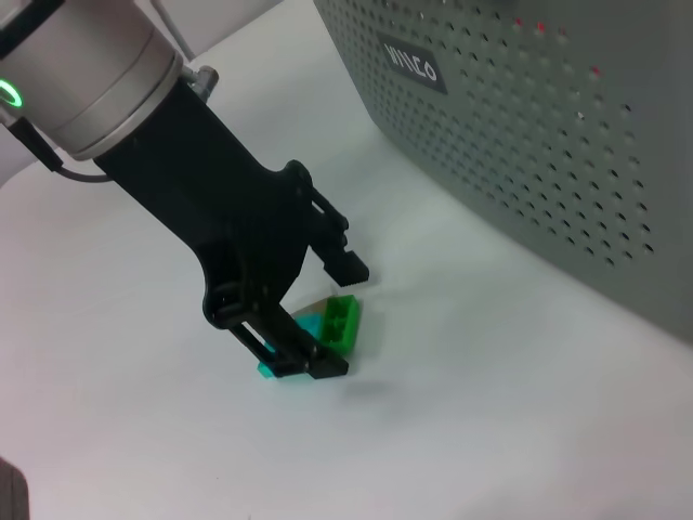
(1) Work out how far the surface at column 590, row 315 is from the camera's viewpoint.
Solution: 296 millimeters
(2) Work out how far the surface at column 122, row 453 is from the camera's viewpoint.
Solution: 362 millimeters
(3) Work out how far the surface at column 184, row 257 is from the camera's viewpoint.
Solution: 461 millimeters
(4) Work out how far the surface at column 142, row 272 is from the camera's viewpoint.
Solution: 471 millimeters
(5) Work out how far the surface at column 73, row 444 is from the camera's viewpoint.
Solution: 384 millimeters
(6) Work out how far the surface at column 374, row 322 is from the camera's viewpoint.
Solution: 348 millimeters
